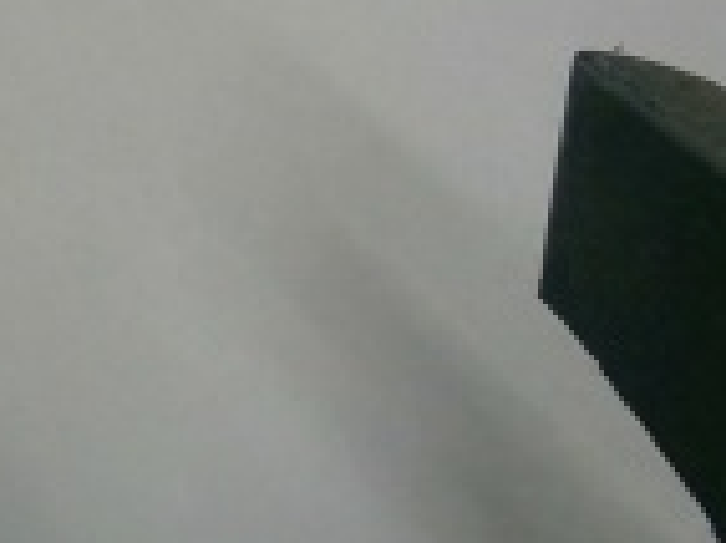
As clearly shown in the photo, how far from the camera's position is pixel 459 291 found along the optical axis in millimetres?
157

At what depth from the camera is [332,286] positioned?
0.525 ft

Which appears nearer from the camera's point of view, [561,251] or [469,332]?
[561,251]

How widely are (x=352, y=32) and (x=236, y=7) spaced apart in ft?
0.069

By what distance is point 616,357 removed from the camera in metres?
0.102

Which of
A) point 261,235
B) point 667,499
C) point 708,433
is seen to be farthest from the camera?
point 261,235

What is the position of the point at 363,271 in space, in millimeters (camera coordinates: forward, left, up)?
(160, 1, 0)

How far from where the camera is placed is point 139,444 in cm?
15.5

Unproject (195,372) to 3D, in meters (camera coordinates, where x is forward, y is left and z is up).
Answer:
(0.157, 0.024, -0.014)

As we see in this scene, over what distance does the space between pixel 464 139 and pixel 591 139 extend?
2.52 inches

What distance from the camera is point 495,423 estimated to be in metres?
0.149

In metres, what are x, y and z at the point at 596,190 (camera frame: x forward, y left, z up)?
(0.102, -0.020, 0.007)

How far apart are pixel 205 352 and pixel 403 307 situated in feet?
0.094

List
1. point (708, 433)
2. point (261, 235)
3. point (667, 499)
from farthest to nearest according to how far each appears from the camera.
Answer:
point (261, 235), point (667, 499), point (708, 433)

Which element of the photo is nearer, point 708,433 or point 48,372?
point 708,433

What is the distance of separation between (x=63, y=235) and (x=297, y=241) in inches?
1.47

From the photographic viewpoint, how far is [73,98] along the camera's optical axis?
179 mm

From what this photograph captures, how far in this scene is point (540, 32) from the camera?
17.1 cm

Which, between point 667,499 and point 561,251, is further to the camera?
point 667,499

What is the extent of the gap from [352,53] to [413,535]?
0.074 meters

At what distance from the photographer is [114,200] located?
0.170 m

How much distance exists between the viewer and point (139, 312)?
6.39 inches

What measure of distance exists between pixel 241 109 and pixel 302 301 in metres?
0.035
